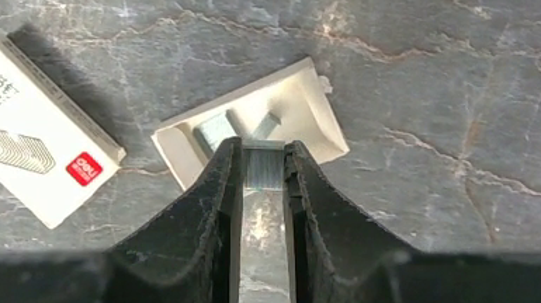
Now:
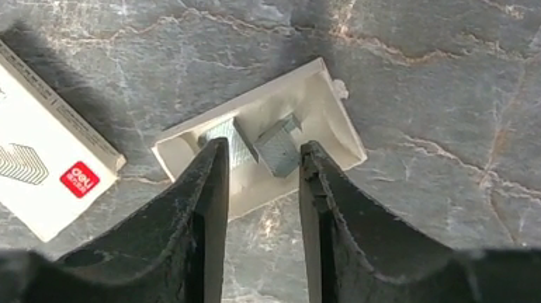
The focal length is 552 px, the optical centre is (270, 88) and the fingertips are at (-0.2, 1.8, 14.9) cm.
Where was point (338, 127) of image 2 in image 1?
[323, 121]
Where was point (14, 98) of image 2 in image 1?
[25, 93]
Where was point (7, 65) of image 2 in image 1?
[18, 62]
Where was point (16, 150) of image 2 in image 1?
[25, 142]
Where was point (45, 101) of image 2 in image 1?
[52, 97]
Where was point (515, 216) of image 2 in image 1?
[488, 203]
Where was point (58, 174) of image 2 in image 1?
[64, 164]
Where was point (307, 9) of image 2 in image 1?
[293, 11]
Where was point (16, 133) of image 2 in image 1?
[24, 126]
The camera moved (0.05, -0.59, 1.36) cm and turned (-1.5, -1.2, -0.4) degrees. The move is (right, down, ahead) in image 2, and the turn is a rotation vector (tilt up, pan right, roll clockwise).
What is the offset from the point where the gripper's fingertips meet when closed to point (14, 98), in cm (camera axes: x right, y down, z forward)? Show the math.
Same point in image 1: (25, 93)
Lens distortion: small
Without the rotation = (25, 93) rotated by (1.5, 1.2, 0.4) degrees = (39, 77)
Shift in x = 39 - 14 = 25 px
Pixels from centre = 39 - 270 = -231 px
Depth = (focal length * move right - pixels from centre * move ahead) / shift = (552 * 0.05 - (-231) * 1.36) / 25 = (27.6 - (-314.16)) / 25 = 341.76 / 25 = 13.7 cm
Right of the camera = (x - centre x) * depth / focal length = (14 - 270) * 13.7 / 552 = -6.4 cm
Down from the camera = (y - centre y) * depth / focal length = (98 - 88) * 13.7 / 552 = 0.2 cm
Offset = (right, down, depth) - fingertips = (-6.4, 0.2, 13.7) - (-0.2, 1.8, 14.9) = (-6.2, -1.6, -1.2) cm
Between the fingers? no
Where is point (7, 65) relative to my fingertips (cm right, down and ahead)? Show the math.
Same point in image 1: (18, 62)
Lens distortion: small
Without the rotation = (18, 62) rotated by (1.5, 1.2, 0.4) degrees = (32, 46)
Shift in x = 32 - 7 = 25 px
Pixels from centre = 32 - 270 = -238 px
Depth = (focal length * move right - pixels from centre * move ahead) / shift = (552 * 0.05 - (-238) * 1.36) / 25 = (27.6 - (-323.68)) / 25 = 351.28 / 25 = 14.1 cm
Right of the camera = (x - centre x) * depth / focal length = (7 - 270) * 14.1 / 552 = -6.7 cm
Down from the camera = (y - centre y) * depth / focal length = (65 - 88) * 14.1 / 552 = -0.6 cm
Offset = (right, down, depth) - fingertips = (-6.7, -0.6, 14.1) - (-0.2, 1.8, 14.9) = (-6.5, -2.4, -0.8) cm
Between the fingers? no
